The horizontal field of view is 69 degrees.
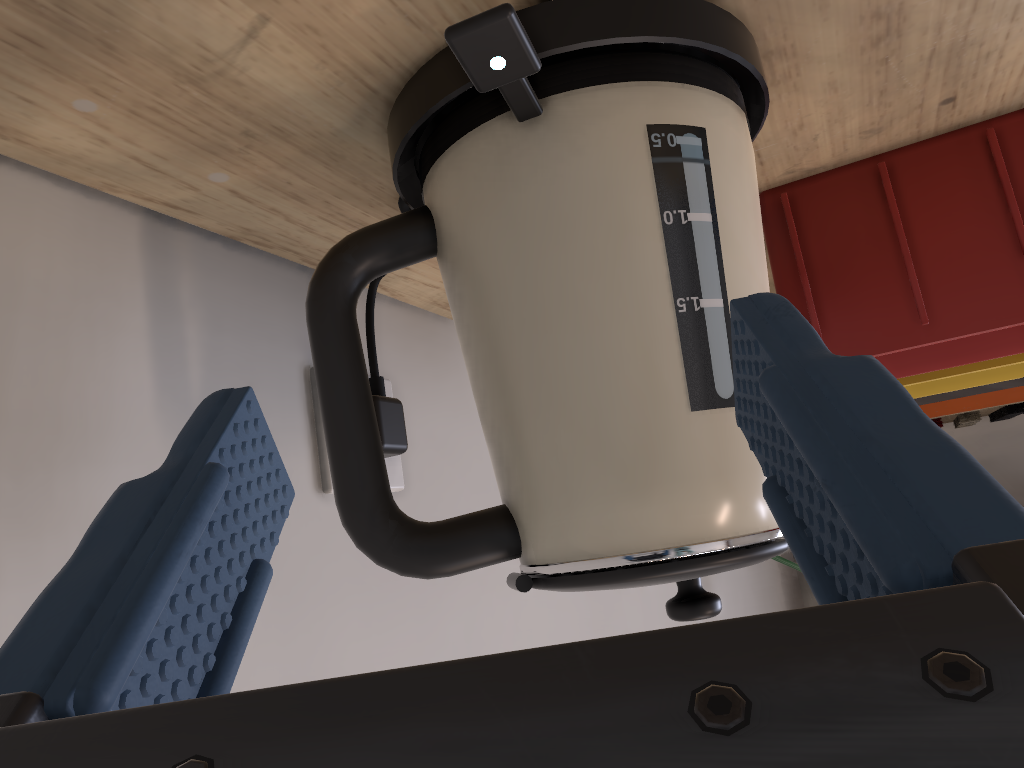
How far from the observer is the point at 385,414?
50.0 centimetres

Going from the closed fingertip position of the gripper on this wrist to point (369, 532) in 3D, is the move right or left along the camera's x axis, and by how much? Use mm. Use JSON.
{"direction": "left", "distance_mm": 55}

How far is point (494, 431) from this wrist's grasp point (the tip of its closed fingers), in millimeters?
163

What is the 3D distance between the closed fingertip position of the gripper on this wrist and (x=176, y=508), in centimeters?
6.4

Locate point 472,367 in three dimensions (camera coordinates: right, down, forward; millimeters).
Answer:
(-17, -7, 326)

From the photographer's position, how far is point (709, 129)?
29.8 cm

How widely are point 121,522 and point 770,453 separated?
10.6 centimetres

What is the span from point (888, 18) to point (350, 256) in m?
0.26

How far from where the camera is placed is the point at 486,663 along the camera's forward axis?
6.6cm

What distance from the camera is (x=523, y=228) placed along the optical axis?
29.2cm

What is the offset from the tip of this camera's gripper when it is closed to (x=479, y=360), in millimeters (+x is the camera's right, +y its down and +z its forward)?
(-11, -14, 163)

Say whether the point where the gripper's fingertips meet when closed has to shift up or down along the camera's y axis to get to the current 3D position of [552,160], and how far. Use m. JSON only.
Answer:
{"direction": "up", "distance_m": 0.089}

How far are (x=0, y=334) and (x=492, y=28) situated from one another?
0.24 m

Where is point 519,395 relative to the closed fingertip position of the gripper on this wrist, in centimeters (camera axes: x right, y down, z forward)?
(0.6, 0.1, 14.3)

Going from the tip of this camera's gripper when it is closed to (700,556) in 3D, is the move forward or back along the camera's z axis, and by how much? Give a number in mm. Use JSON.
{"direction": "forward", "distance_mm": 123}

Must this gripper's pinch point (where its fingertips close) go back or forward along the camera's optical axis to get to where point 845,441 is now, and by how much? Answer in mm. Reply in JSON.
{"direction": "back", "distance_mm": 54}

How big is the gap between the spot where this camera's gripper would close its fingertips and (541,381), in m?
0.14

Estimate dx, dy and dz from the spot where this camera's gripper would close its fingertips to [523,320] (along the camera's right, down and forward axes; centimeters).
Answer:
(0.7, -2.9, 13.9)

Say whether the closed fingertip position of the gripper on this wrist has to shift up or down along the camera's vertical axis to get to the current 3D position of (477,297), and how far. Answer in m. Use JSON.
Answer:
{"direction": "up", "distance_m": 0.040}

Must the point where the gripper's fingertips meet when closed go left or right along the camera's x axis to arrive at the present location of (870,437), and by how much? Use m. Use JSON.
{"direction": "right", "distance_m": 0.050}
